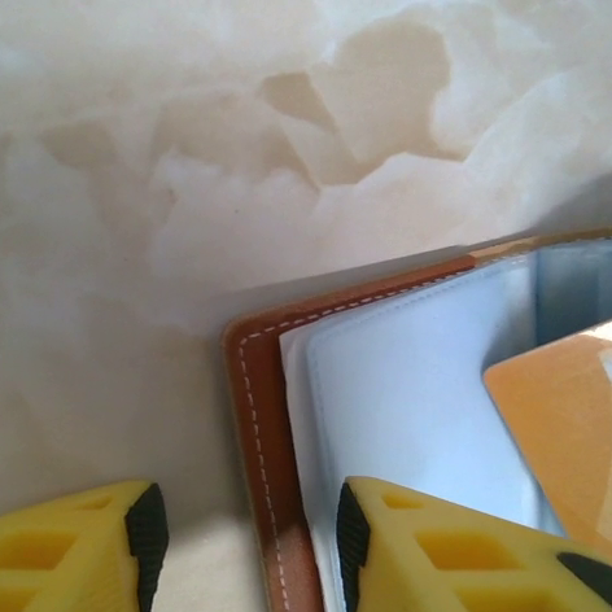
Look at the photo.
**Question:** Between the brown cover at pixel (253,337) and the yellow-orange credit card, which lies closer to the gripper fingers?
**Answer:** brown cover

